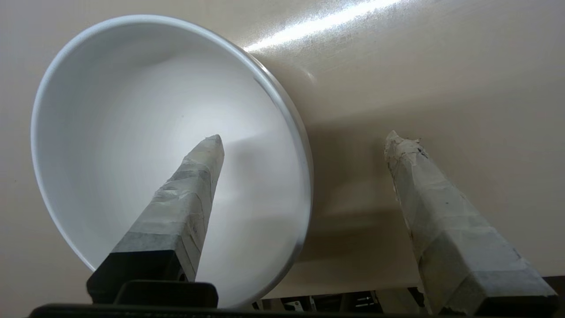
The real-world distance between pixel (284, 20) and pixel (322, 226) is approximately 12 centimetres.
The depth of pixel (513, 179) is 14 centimetres.
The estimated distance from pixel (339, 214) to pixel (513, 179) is 9 centimetres.
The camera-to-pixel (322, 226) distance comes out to 18 centimetres.
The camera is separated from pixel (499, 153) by 14 centimetres.
